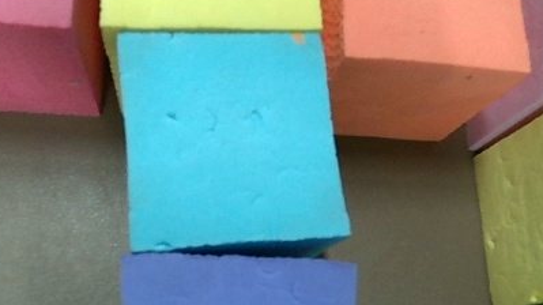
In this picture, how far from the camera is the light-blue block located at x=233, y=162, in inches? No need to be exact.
Roughly 5 inches.

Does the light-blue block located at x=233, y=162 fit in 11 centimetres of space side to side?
Yes.

